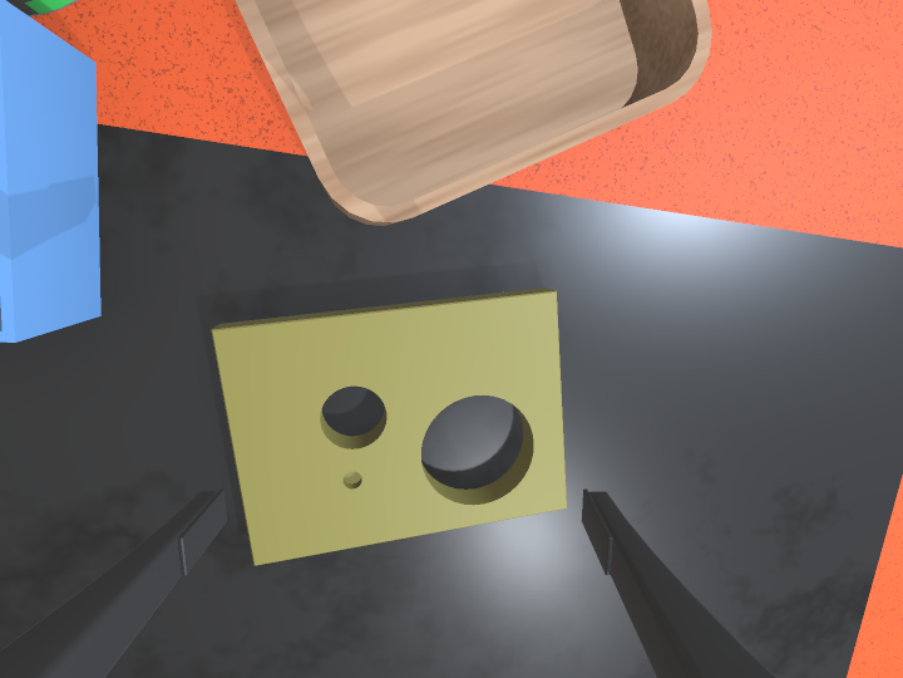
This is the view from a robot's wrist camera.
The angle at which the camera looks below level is 75 degrees.
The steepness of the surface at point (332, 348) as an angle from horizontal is 0 degrees.
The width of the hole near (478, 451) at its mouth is 1.8in.
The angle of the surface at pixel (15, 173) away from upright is 0 degrees.
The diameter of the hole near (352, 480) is 0.3in.
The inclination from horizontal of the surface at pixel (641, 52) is 89 degrees.
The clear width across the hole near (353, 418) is 0.9in.
